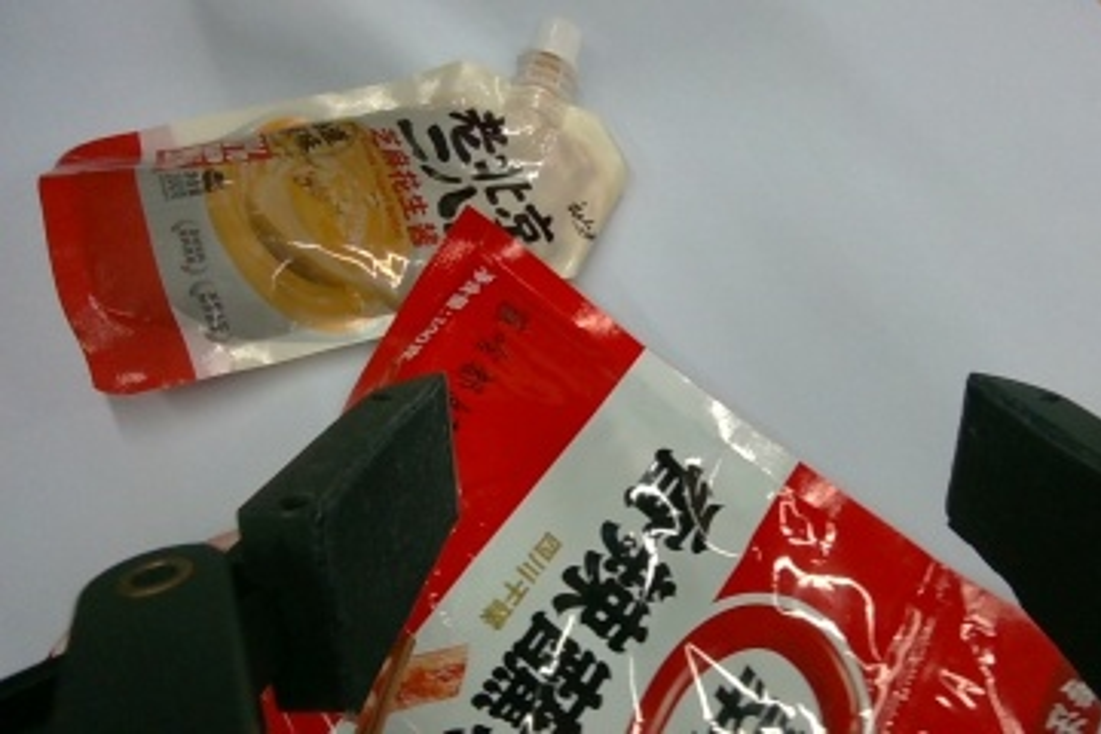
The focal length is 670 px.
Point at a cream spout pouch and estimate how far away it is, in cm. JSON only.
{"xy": [246, 224], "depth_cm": 18.1}
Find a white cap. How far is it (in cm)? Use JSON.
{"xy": [561, 35], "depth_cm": 22.8}
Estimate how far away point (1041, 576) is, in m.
0.079
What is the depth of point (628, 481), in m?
0.181
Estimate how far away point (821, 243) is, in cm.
24.0
